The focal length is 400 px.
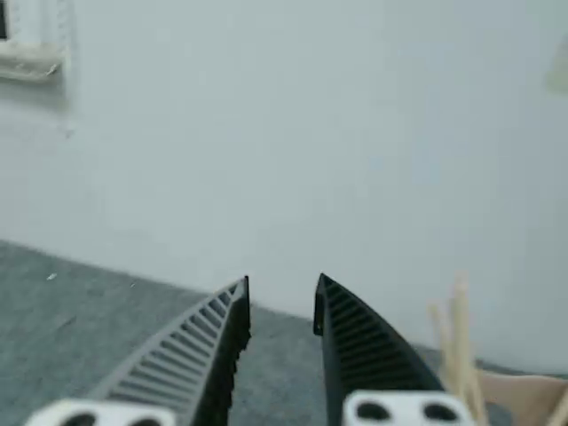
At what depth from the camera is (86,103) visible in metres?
0.45

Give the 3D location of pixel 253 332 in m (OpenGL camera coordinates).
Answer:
(-0.035, -0.133, -0.452)

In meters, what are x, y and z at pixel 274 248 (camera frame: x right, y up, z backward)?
(-0.013, -0.043, -0.497)

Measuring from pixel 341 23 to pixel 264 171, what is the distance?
171 mm

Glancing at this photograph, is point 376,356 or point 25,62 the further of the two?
point 25,62

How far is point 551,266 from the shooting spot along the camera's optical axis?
17.97 inches

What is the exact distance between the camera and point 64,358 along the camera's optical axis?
14.86 inches

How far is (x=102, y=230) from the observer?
1.691 feet

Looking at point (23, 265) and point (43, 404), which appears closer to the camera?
point (43, 404)

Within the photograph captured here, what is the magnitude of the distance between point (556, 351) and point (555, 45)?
1.171 ft

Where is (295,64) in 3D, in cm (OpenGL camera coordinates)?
(1.1, 15.3, -40.8)

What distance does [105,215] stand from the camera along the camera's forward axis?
0.51 metres

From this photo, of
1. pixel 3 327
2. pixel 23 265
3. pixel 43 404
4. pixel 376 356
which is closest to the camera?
pixel 376 356

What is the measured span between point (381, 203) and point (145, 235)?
0.29 metres

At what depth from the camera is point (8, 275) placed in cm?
47.1

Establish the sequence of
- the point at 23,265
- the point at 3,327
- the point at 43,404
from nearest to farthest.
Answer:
1. the point at 43,404
2. the point at 3,327
3. the point at 23,265

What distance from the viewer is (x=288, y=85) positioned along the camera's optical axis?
0.42 m

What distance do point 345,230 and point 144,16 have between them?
313 millimetres

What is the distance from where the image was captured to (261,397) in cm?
37.5

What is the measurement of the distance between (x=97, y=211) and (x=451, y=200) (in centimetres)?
42.4

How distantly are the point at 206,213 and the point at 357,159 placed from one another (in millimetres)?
191

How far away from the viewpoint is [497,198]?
1.433ft
